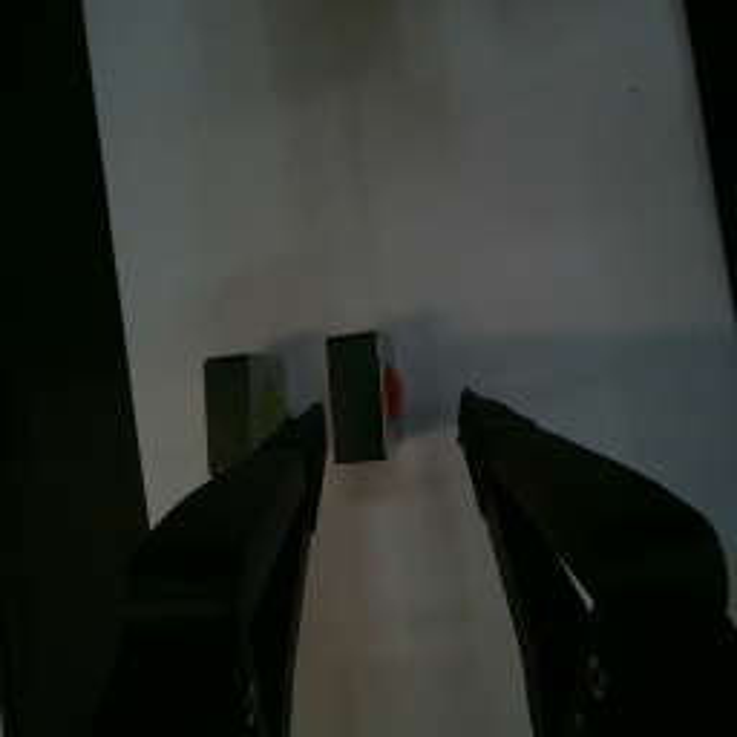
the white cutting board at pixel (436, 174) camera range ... 20.3 cm
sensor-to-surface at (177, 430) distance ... 22.8 cm
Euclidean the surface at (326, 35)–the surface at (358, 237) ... 7.5 cm
